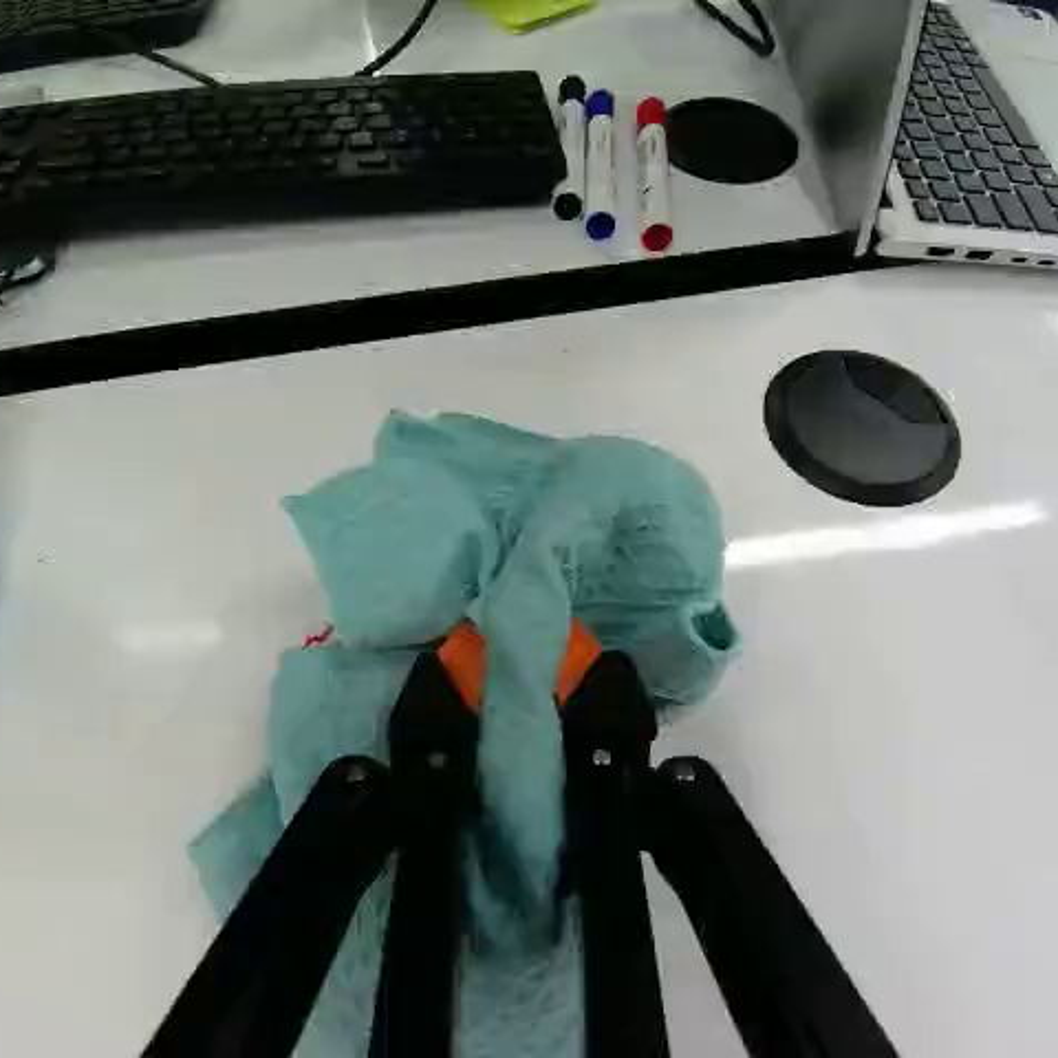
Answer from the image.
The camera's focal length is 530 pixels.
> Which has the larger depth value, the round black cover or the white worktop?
the round black cover
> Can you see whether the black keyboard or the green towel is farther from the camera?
the black keyboard
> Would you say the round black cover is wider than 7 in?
no
